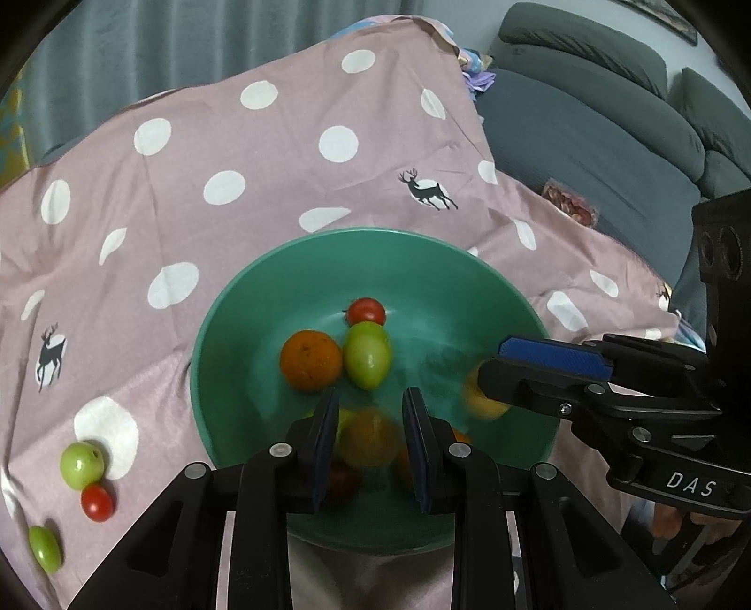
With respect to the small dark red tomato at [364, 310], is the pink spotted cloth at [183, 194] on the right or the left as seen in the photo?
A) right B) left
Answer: B) left
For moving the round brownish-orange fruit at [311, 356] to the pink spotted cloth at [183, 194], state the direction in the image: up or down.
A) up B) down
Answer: A) up
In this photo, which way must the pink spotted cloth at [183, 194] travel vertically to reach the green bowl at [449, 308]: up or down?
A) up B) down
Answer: B) down
